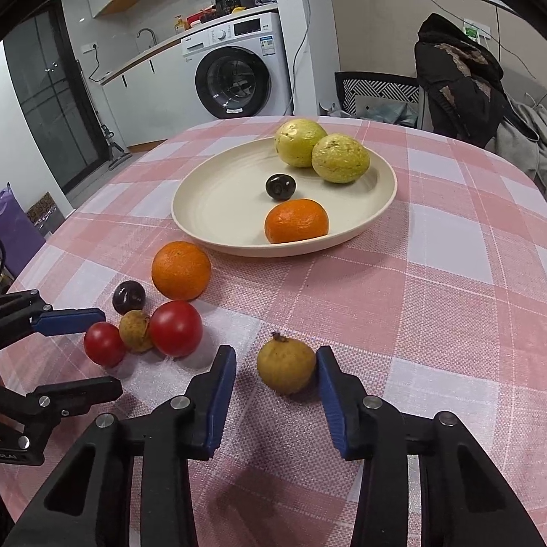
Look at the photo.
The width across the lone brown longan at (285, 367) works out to 3cm.
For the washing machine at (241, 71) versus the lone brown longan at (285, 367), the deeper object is the washing machine.
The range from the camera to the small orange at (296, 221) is 15cm.
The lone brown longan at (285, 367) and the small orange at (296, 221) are 9cm apart.
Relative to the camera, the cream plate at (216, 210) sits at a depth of 23cm.
